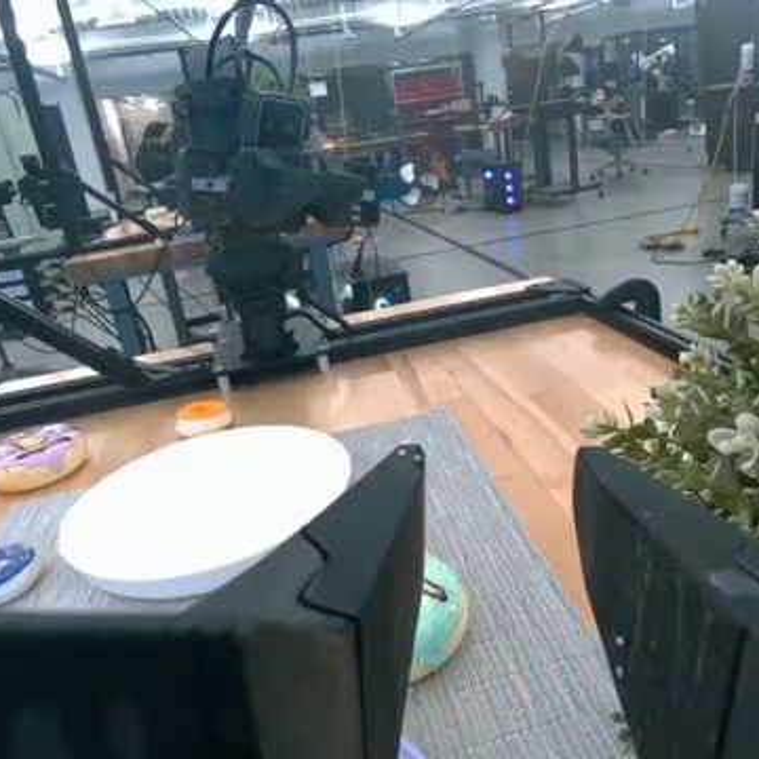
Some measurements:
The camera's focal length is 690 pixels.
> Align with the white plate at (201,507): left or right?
left
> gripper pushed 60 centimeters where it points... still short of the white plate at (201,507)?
no
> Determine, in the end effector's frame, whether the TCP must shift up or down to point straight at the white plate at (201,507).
down
